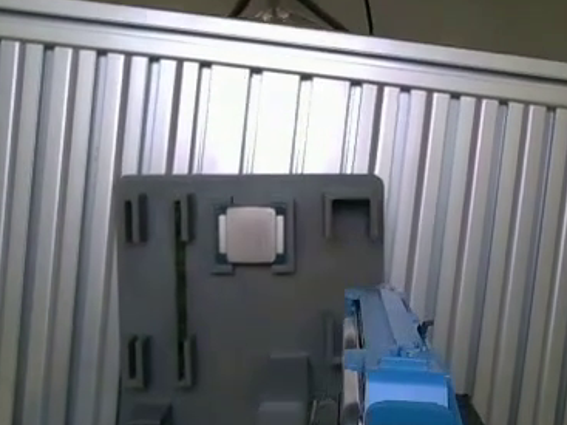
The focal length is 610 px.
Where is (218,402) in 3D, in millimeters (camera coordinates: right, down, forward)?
(-51, 150, 485)

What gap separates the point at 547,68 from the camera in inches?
18.70

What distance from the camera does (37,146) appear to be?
49.6 cm

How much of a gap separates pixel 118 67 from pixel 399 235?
0.26 meters

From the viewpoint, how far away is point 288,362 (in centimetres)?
48.1

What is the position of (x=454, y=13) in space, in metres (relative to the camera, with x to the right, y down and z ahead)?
(0.365, -0.423, 1.279)

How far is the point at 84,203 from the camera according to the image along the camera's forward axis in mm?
493

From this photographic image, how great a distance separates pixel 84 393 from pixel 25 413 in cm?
4.9

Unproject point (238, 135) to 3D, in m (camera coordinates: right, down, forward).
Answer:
(-0.034, -0.060, 0.486)

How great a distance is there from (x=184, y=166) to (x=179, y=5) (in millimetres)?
900

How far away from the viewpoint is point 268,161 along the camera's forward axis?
19.11 inches

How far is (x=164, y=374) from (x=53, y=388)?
0.09 meters

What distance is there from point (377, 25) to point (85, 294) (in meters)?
0.97

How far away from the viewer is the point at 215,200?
47.4 cm

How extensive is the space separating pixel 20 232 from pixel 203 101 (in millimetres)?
174

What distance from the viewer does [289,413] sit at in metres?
0.48

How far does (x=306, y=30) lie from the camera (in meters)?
0.48

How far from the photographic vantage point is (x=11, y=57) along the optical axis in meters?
0.49
